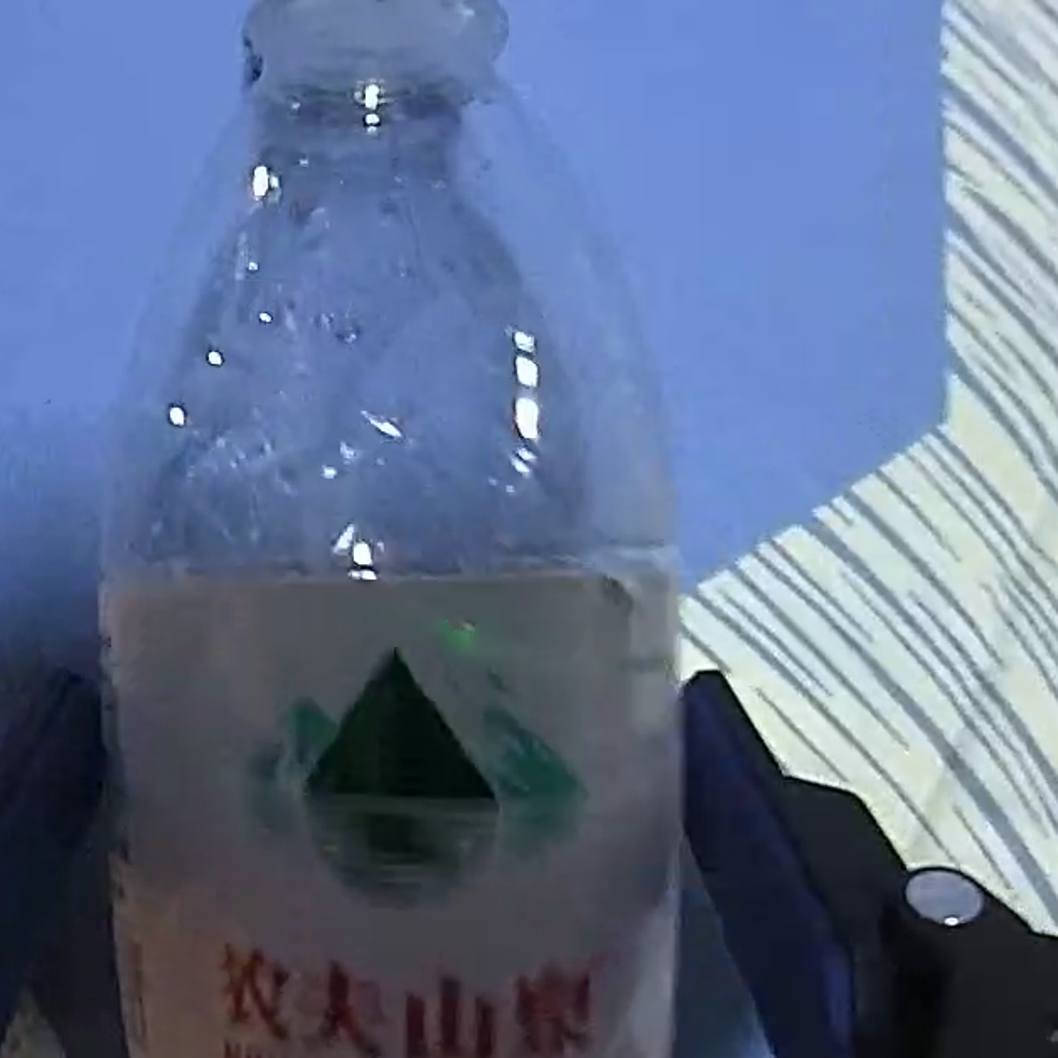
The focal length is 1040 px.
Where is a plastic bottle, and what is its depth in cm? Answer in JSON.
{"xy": [390, 507], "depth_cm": 9.2}
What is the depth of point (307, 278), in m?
0.102
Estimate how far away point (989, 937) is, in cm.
6.8
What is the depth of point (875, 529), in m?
0.140
